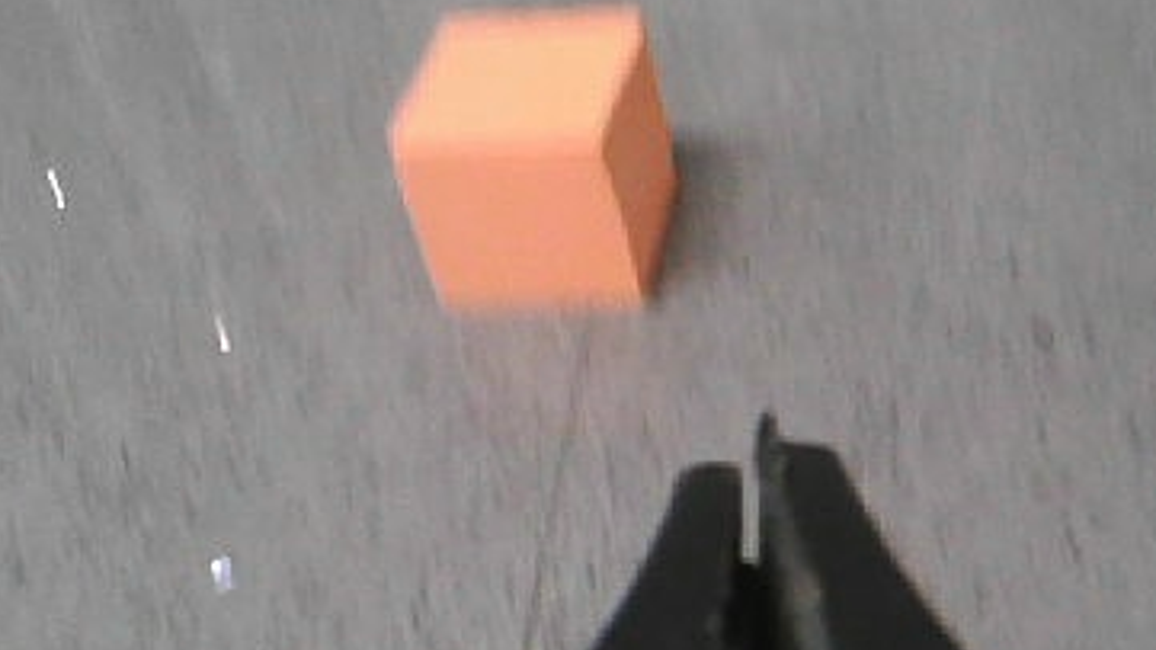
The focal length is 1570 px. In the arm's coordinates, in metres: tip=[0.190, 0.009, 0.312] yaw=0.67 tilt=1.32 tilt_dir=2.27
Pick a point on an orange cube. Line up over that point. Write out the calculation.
Orange cube: pixel (536, 158)
Where the gripper would land: below the image
Gap right in the image ≈ -0.074 m
Gap up in the image ≈ 0.260 m
Image right, in the arm's axes = (cos(yaw), sin(yaw)) = (cos(0.67), sin(0.67)) = (0.784, 0.621)
Image up, in the arm's axes = (-sin(yaw), cos(yaw)) = (-0.621, 0.784)
Move = gap right × image right + gap up × image up = -0.074 × (0.784, 0.621) + 0.260 × (-0.621, 0.784) = (-0.219, 0.158) m
Goal = tip + move = (0.190, 0.009) + (-0.219, 0.158) = (-0.029, 0.167) m
Length of the move = √((-0.219)² + 0.158²) = 0.270 m
Lined up to begin with (within 0.02 m)? 0.270 ≥ 0.02, so no
